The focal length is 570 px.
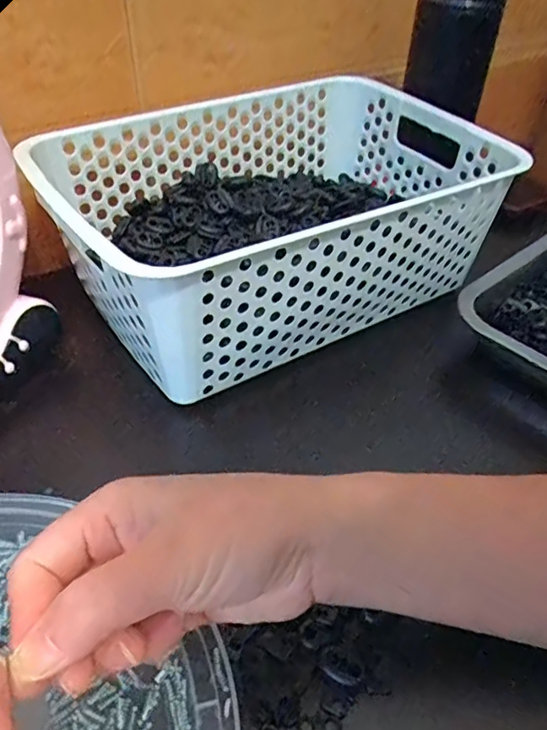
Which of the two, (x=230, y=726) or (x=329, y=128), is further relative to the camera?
(x=329, y=128)

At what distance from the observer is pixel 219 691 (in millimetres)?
233

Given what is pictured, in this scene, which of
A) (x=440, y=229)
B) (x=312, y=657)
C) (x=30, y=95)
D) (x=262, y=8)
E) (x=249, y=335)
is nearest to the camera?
(x=312, y=657)

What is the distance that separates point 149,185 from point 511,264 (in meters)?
0.321

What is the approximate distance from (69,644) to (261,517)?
68mm

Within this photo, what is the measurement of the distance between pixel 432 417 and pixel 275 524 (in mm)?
268

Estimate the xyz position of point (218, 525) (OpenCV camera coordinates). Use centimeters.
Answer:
(-1.8, 5.3, 18.6)

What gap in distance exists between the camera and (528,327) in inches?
16.51

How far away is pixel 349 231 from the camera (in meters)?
0.339

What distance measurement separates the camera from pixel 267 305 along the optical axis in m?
0.338

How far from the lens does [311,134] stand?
0.547 meters

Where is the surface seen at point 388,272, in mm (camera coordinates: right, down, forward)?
(79, -63, 388)

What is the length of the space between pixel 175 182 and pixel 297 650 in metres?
0.380

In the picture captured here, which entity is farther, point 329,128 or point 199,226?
point 329,128

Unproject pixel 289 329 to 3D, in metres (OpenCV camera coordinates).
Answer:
(0.011, -0.023, 0.367)

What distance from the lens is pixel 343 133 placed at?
55.3cm

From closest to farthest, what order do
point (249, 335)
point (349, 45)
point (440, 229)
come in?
point (249, 335) → point (440, 229) → point (349, 45)

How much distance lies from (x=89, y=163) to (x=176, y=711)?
0.381 meters

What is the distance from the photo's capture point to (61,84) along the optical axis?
0.449 metres

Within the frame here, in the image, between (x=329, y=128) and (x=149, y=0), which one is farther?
(x=329, y=128)

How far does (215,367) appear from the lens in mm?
350

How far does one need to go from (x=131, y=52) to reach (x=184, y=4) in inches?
2.39

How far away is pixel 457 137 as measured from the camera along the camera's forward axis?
0.484 meters
